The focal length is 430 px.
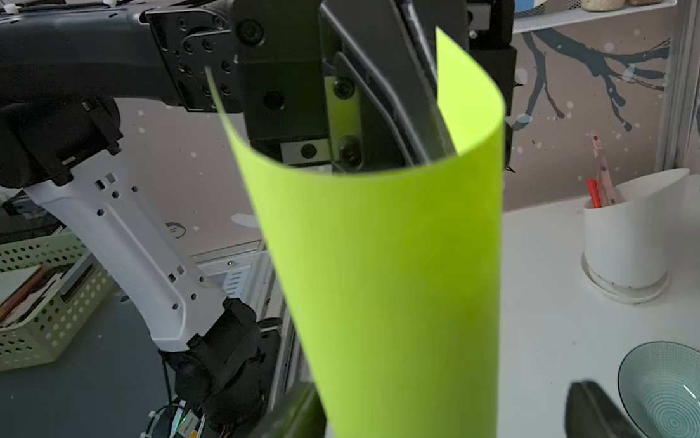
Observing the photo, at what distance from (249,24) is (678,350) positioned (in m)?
0.51

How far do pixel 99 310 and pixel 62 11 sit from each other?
622 mm

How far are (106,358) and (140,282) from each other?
332 millimetres

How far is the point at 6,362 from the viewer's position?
776mm

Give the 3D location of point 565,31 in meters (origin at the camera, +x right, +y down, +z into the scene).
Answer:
(0.362, -0.293, 0.630)

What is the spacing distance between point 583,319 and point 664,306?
110 millimetres

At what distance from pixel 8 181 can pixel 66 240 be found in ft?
1.85

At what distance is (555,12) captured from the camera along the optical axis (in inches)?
22.00

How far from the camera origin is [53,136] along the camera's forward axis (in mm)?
398

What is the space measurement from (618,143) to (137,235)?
30.49 inches

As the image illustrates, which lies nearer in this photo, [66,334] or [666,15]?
[666,15]

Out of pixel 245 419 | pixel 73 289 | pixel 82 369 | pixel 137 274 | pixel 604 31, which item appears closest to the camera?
pixel 137 274

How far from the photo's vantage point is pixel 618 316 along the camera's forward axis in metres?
0.53

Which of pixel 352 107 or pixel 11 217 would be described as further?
pixel 11 217

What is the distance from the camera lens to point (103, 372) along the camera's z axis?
723 mm

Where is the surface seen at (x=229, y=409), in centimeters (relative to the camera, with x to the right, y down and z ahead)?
(-12.8, 19.8, 56.8)

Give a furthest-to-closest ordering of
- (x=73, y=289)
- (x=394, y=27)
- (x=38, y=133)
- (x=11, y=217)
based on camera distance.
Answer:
(x=11, y=217)
(x=73, y=289)
(x=38, y=133)
(x=394, y=27)

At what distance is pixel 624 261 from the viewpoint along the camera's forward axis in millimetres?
500

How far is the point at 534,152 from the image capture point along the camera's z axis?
754 millimetres

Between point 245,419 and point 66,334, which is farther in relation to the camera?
point 66,334

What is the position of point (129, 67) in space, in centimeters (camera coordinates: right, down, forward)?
(-13.2, -9.0, 29.0)

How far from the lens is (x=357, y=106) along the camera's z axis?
0.14 metres

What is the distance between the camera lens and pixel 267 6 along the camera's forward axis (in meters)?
0.13
